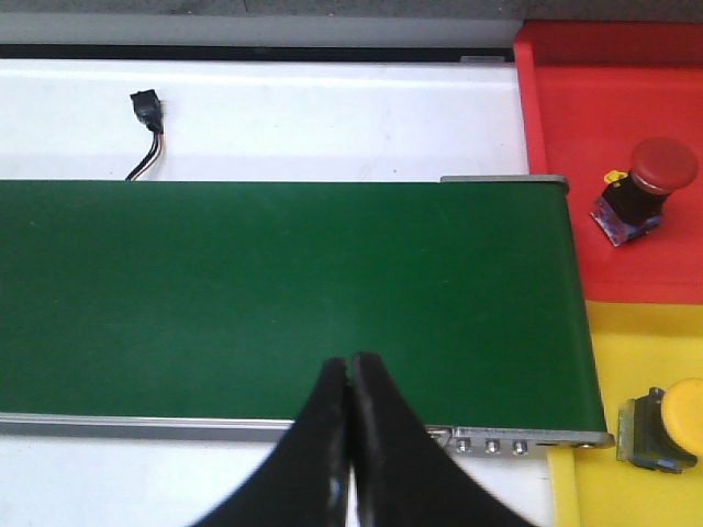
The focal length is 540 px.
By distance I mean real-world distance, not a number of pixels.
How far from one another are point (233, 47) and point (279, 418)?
35.7 centimetres

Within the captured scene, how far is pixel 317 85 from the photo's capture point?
47.5 centimetres

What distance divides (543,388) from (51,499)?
295 millimetres

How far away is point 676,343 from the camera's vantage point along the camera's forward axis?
0.35m

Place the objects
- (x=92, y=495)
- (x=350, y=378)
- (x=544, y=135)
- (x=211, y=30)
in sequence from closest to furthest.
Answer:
1. (x=350, y=378)
2. (x=92, y=495)
3. (x=544, y=135)
4. (x=211, y=30)

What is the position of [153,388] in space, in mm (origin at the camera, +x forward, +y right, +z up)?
(290, -103, -73)

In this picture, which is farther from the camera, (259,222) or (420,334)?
(259,222)

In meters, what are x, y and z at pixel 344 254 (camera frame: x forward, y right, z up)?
(0.321, -0.002, -0.002)

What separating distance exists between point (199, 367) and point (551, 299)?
198 mm

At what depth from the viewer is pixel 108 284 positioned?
0.32m

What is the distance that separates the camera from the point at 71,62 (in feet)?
1.64

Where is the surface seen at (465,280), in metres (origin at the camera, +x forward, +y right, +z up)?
(0.310, 0.067, -0.017)

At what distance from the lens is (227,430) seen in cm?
29.0

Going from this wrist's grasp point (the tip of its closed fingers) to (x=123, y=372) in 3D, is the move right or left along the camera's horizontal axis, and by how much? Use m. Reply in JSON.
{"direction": "left", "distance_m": 0.124}

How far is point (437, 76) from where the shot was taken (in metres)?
0.47

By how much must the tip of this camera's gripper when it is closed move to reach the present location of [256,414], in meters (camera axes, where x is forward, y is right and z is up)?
(0.165, -0.050, -0.053)

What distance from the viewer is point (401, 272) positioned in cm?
31.4

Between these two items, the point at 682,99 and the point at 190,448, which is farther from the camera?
the point at 682,99

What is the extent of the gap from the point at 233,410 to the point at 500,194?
20.0 centimetres

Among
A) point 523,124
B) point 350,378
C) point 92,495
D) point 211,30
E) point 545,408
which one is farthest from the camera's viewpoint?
point 211,30

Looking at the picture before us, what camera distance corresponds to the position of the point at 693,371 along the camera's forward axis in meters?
0.35

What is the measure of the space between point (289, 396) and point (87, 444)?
0.499ft

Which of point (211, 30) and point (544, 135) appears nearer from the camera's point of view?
point (544, 135)

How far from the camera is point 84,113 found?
47.2 centimetres

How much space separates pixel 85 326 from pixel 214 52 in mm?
296

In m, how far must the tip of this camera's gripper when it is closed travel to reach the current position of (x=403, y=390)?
0.17

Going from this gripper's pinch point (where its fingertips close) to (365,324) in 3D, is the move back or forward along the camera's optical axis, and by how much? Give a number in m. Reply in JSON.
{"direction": "forward", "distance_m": 0.185}
